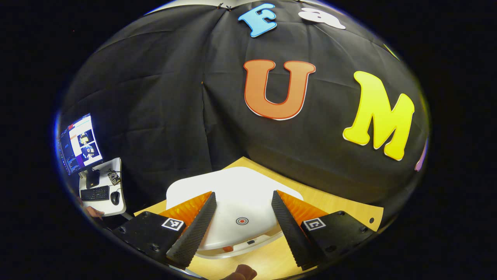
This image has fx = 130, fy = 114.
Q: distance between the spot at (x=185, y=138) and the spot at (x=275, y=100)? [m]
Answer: 0.565 meters
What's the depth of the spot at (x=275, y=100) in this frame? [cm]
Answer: 43.7 centimeters
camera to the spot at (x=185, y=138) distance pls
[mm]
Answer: 690 millimeters
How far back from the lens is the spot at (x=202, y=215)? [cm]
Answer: 9.8 centimeters
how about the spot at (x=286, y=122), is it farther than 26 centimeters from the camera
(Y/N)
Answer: Y
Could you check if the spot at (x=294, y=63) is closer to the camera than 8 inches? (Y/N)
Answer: N
